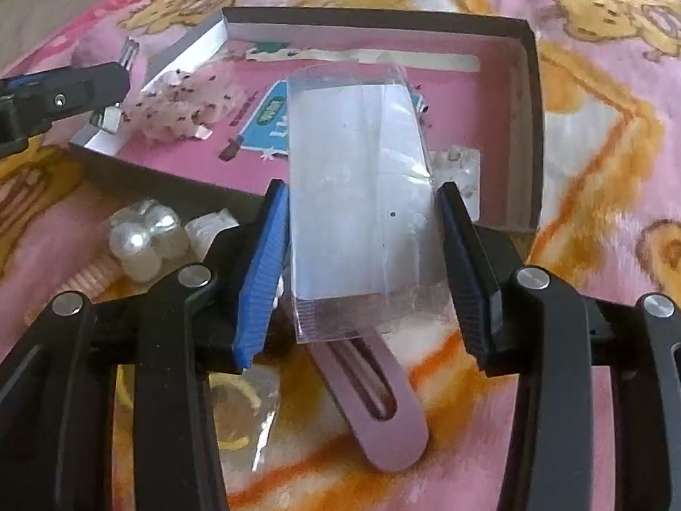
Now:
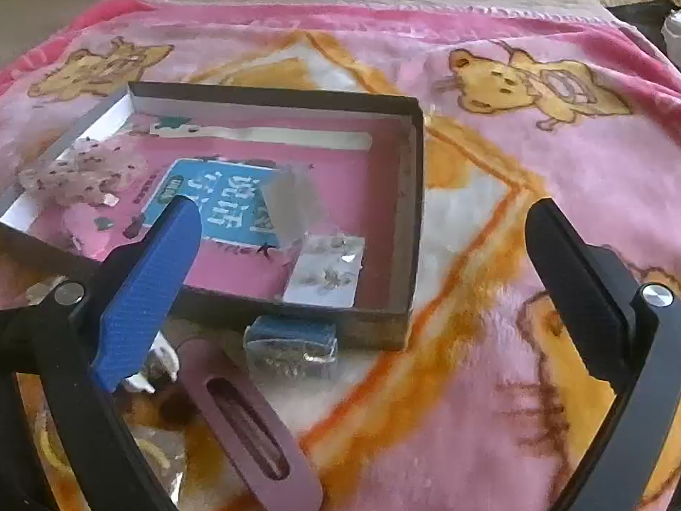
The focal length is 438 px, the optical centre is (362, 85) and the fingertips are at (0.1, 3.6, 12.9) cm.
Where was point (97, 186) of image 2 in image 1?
[190, 116]
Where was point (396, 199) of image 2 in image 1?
[509, 120]
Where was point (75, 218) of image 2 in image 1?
[165, 147]
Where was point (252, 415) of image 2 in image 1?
[360, 348]
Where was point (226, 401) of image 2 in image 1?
[334, 332]
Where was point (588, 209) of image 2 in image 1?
out of view
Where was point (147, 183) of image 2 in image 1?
[245, 106]
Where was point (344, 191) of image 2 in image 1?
[455, 110]
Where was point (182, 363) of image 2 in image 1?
[287, 289]
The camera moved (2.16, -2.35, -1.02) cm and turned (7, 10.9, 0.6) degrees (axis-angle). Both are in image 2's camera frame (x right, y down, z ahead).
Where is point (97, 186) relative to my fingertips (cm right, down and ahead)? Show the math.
In image 1: (190, 116)
Lens distortion: too large to triangulate
Depth ~ 26.0 cm
Right of the camera ~ -18.6 cm
Down from the camera ~ 7.1 cm
From the fingertips = (right, down, depth) - fingertips = (-18.6, 7.1, 26.0) - (0.1, 3.6, 12.9) = (-18.7, 3.5, 13.1) cm
Would the fingertips close on that exact spot? no
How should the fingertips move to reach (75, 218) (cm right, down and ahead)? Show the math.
In image 1: (165, 147)
Lens distortion: too large to triangulate
Depth ~ 23.4 cm
Right of the camera ~ -19.0 cm
Down from the camera ~ 8.8 cm
From the fingertips = (right, down, depth) - fingertips = (-19.0, 8.8, 23.4) - (0.1, 3.6, 12.9) = (-19.1, 5.2, 10.5) cm
Would the fingertips close on that exact spot? no
